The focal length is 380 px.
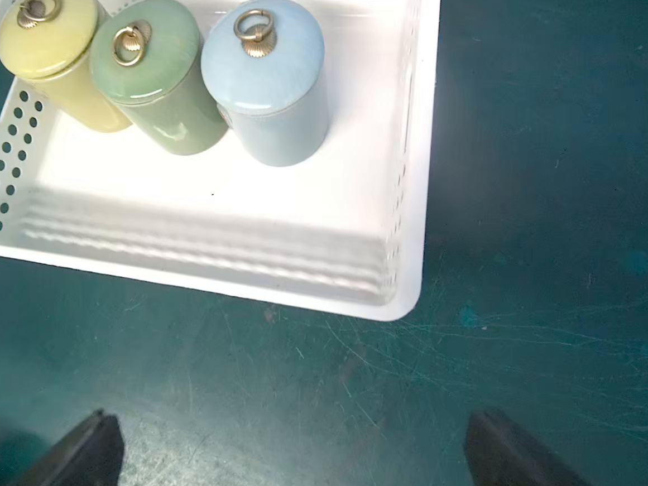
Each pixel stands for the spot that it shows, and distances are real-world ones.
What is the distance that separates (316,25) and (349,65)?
9.8 cm

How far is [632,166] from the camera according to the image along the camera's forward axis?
30.0 centimetres

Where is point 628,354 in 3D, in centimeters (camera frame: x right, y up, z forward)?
(19.9, -6.8, 27.4)

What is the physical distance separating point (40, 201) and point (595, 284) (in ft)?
1.46

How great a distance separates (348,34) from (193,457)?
34.5 cm

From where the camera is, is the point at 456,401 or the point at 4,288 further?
the point at 4,288

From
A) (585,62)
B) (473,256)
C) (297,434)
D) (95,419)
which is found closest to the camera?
(95,419)

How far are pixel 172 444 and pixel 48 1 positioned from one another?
309 millimetres

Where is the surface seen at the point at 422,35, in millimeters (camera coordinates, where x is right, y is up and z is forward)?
(61, 122, 241)

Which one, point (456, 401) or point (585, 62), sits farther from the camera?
point (585, 62)

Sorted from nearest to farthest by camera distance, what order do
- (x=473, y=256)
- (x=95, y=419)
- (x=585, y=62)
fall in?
1. (x=95, y=419)
2. (x=473, y=256)
3. (x=585, y=62)

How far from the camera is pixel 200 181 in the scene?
0.31m

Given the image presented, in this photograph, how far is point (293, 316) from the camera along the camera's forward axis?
286mm

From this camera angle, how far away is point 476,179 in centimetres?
30.2

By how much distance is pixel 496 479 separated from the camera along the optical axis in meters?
0.09

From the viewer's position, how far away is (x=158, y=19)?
23.8 centimetres

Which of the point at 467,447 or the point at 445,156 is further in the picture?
the point at 445,156

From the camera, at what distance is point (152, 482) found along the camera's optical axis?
0.866 ft

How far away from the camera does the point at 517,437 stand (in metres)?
0.09

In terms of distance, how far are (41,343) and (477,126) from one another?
390 millimetres

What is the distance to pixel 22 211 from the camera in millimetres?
299

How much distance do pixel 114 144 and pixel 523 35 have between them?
363mm

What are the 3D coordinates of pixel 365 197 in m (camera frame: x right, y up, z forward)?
(0.031, 0.035, 0.303)
